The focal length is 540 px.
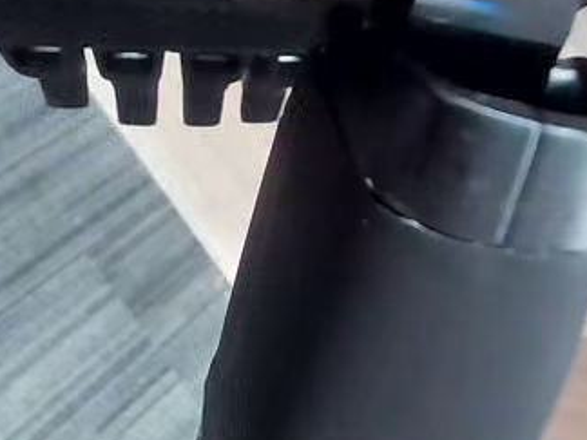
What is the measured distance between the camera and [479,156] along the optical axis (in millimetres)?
43

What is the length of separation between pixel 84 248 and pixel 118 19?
567 mm

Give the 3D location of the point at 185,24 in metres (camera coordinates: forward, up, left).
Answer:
(0.068, 0.025, 0.014)

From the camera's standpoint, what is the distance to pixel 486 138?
0.042 meters

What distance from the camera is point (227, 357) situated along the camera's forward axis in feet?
0.217

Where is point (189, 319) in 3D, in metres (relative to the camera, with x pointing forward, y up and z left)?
(0.639, -0.119, 0.125)

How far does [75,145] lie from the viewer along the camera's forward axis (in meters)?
0.599

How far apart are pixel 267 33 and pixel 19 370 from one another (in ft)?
1.878

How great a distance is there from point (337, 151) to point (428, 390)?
2.2cm

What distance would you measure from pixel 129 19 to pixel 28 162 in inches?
22.64

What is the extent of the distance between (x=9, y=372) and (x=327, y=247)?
23.05 inches

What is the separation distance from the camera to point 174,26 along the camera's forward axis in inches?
2.69

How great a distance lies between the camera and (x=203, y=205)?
62.8 cm

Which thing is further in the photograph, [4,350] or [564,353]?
[4,350]

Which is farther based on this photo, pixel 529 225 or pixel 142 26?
pixel 142 26

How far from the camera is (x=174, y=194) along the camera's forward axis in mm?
641

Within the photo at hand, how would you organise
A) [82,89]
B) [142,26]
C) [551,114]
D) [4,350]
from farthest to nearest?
1. [4,350]
2. [82,89]
3. [142,26]
4. [551,114]

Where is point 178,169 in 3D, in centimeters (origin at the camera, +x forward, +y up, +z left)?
(61.9, 5.9, 13.5)

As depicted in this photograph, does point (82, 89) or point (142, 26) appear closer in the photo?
point (142, 26)

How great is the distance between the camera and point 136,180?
2.068 feet

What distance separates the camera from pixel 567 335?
50 millimetres

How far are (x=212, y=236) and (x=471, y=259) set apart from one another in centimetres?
60.8

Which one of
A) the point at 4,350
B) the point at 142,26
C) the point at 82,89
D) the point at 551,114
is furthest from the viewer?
the point at 4,350
